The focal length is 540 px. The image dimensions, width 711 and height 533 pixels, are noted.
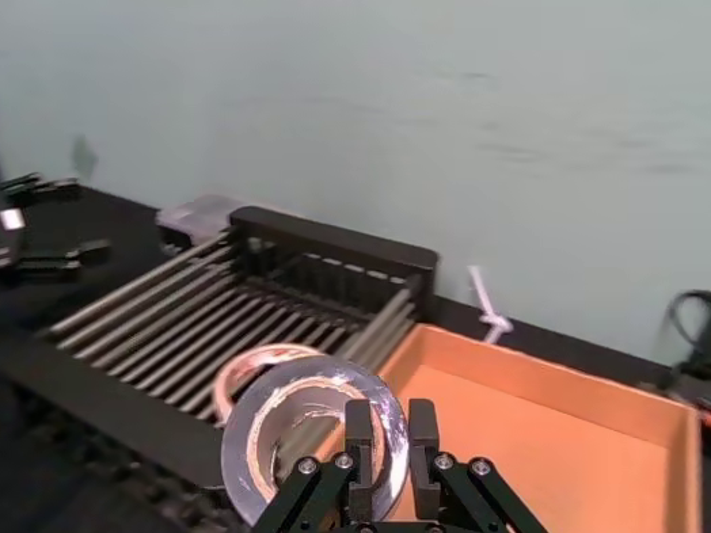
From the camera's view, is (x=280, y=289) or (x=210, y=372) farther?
(x=280, y=289)

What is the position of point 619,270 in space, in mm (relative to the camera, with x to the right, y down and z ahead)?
(224, 3, 445)

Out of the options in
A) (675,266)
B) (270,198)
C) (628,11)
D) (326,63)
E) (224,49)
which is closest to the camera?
(628,11)

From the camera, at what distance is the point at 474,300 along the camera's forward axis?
53.2 centimetres

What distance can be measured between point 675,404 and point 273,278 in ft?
1.171

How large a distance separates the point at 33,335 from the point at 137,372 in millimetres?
93

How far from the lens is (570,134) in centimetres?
42.0

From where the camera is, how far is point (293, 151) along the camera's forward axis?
58.5 centimetres

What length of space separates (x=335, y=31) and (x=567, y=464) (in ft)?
1.361

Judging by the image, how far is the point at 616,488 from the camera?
1.113 ft

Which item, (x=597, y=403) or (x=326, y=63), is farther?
(x=326, y=63)

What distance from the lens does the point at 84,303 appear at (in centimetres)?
54.9

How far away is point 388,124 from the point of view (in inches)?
19.91

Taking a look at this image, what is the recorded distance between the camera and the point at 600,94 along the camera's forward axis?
0.396 meters

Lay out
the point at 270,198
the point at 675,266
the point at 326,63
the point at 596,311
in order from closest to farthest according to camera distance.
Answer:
the point at 675,266 → the point at 596,311 → the point at 326,63 → the point at 270,198

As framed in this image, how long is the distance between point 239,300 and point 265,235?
0.071 m

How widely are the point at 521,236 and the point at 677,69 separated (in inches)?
7.00

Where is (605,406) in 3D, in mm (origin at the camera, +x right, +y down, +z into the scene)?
(180, 100, 379)

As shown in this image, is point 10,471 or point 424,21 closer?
point 10,471

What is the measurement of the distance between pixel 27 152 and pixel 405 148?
2.378 ft

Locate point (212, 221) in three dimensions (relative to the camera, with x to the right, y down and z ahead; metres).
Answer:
(-0.159, -0.050, 0.596)

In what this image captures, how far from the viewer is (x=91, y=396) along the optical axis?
299 mm

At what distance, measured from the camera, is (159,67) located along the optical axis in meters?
0.651
